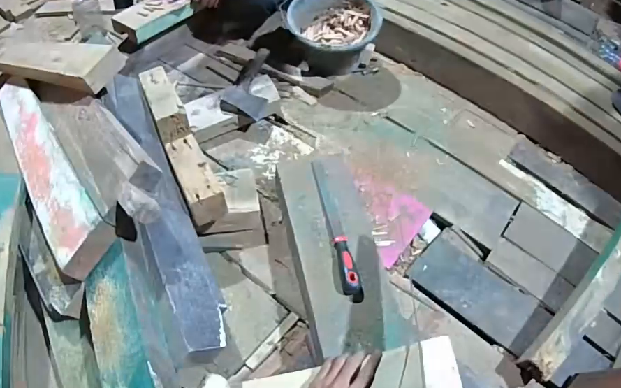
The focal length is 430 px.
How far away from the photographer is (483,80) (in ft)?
3.654

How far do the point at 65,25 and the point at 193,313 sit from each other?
1.347 meters

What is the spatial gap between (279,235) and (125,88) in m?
0.543

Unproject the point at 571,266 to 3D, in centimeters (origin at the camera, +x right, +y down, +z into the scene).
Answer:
(58.4, 14.9, 82.0)

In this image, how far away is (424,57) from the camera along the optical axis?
1.155m

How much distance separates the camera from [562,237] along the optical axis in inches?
34.35

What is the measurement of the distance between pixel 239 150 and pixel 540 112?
2.773ft

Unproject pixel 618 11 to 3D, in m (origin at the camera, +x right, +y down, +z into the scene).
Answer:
(1.419, -0.871, 1.473)

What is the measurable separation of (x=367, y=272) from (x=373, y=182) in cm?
27.9

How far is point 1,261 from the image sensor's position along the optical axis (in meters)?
0.574

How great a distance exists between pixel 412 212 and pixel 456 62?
497 millimetres

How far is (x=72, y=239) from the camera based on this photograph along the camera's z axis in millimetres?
568

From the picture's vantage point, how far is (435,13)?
120.7 centimetres

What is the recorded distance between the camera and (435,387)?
0.530 metres

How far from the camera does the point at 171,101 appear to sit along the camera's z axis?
87.2cm

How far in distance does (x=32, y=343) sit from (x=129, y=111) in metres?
0.545

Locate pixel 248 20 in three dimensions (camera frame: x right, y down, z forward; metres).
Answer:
(-0.190, -0.547, 1.264)

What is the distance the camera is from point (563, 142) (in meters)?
1.051
